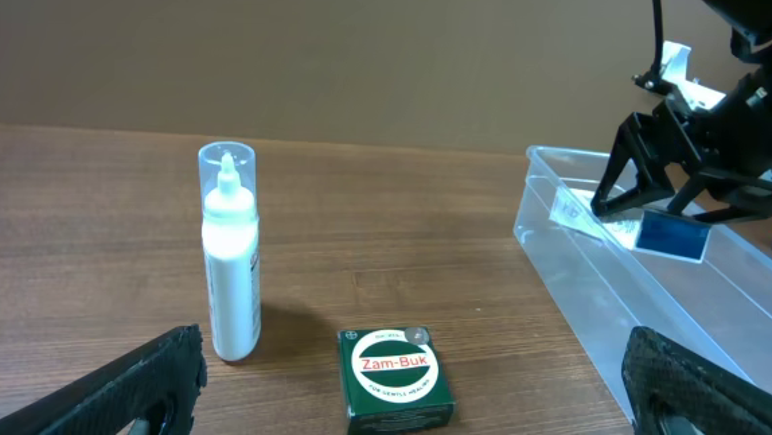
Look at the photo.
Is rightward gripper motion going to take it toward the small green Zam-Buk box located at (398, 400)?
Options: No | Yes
No
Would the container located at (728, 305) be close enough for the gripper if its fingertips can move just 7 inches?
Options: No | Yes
No
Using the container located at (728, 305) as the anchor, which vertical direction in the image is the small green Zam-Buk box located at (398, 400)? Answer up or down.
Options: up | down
down
